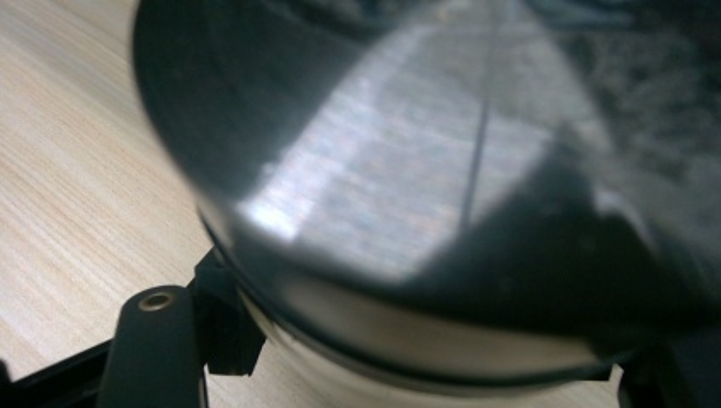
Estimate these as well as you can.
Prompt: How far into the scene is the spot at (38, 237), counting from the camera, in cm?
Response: 20.8

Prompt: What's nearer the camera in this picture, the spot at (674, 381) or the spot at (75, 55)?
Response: spot at (674, 381)

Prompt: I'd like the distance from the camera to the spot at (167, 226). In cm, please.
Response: 21.6

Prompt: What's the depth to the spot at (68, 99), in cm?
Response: 24.2

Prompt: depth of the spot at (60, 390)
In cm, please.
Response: 6.2

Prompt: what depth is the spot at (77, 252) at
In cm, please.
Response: 20.7

